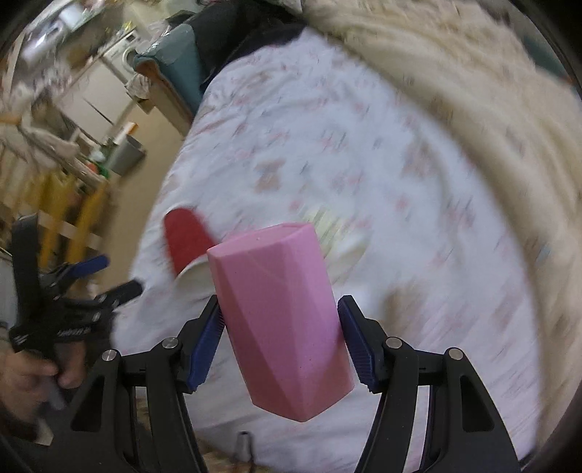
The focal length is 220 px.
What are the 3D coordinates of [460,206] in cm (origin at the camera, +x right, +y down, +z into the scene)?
(26.2, -5.2, 25.0)

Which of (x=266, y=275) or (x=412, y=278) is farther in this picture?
(x=412, y=278)

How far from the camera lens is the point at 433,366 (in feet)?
0.199

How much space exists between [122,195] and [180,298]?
1.343 meters

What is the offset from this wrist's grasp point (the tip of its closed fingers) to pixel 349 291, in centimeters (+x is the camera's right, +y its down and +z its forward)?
(8.4, 2.6, 14.2)

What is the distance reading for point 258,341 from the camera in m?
0.090

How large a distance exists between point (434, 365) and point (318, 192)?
29.0cm

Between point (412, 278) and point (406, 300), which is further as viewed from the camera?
point (412, 278)

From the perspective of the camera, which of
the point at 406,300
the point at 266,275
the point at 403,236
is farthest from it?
the point at 403,236

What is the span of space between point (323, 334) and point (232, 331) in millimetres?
41

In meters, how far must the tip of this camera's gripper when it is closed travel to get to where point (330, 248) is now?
0.118

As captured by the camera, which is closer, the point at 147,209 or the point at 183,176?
the point at 183,176

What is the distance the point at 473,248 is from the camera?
0.229 m

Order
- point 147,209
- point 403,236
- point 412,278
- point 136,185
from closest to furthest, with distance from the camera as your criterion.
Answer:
point 412,278 → point 403,236 → point 147,209 → point 136,185

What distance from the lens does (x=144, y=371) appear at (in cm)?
5.9

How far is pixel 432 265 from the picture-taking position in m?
0.251

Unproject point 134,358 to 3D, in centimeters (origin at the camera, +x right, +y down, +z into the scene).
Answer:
(-5.7, 4.5, 6.4)

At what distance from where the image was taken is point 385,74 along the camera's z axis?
355mm

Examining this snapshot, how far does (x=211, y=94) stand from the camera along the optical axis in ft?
1.437

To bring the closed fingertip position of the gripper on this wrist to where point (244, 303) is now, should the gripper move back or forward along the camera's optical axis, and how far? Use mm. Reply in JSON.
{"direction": "back", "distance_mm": 38}

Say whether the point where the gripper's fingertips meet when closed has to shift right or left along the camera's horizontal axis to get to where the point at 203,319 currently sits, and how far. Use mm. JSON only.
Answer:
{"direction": "left", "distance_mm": 35}

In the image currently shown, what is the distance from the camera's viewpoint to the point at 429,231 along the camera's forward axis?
0.266 metres

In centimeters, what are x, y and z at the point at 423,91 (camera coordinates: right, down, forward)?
(26.5, -28.2, 28.7)

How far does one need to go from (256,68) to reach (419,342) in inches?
25.35

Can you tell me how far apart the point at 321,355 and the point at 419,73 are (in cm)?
48.6

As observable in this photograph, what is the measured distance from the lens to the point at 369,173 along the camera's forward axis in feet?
1.036

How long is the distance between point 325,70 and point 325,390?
1.876ft
